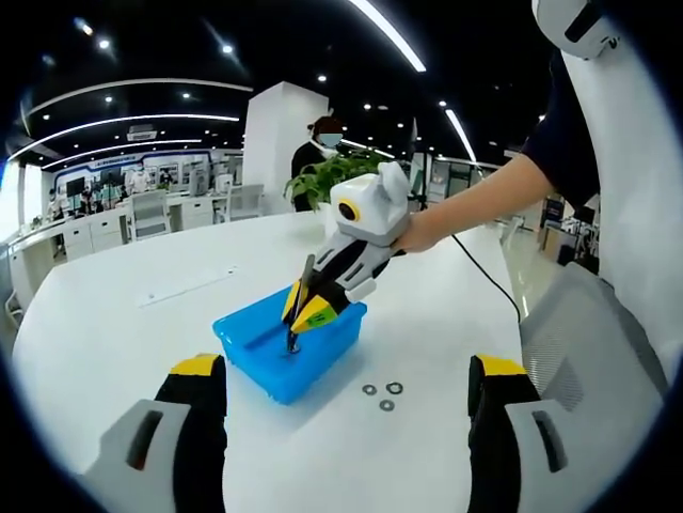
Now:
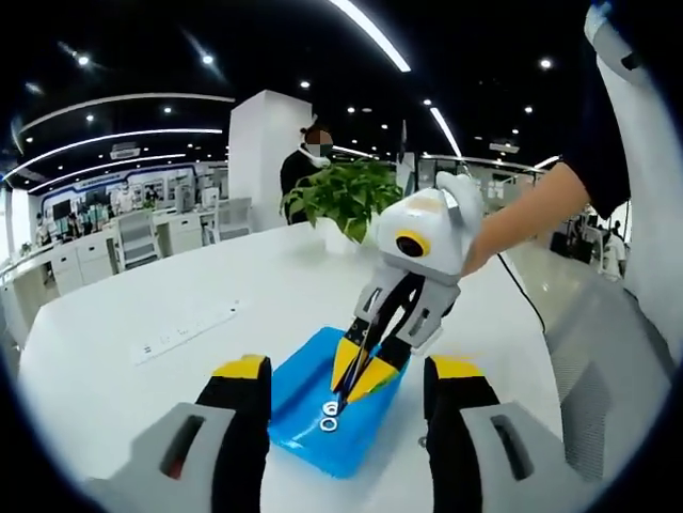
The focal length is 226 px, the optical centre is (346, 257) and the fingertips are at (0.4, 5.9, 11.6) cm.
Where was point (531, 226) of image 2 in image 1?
[483, 213]
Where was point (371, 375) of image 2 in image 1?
[311, 308]
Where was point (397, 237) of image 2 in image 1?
[338, 204]
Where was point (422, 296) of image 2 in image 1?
[361, 255]
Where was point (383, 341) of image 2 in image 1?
[327, 285]
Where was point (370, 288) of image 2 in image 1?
[326, 248]
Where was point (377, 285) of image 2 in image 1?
[331, 247]
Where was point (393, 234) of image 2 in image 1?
[336, 202]
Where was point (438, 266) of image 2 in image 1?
[368, 228]
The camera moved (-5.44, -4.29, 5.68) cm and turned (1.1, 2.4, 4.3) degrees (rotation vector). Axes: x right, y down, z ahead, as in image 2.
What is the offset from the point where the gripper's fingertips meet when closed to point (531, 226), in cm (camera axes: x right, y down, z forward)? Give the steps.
Same point in image 1: (483, 213)
Lens distortion: too large to triangulate
Estimated depth ≈ 19.0 cm
Right of the camera ≈ 21.1 cm
Down from the camera ≈ -3.6 cm
From the fingertips = (right, down, depth) - fingertips = (21.1, -3.6, 19.0) - (0.4, 5.9, 11.6) = (20.7, -9.5, 7.4) cm
Is that point where the fingertips would close? no
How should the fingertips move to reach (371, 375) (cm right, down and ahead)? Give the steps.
Same point in image 1: (311, 308)
Lens distortion: too large to triangulate
Estimated depth ≈ 15.9 cm
Right of the camera ≈ 2.0 cm
Down from the camera ≈ 9.2 cm
From the fingertips = (right, down, depth) - fingertips = (2.0, 9.2, 15.9) - (0.4, 5.9, 11.6) = (1.6, 3.3, 4.3) cm
Is that point where the fingertips would close? no
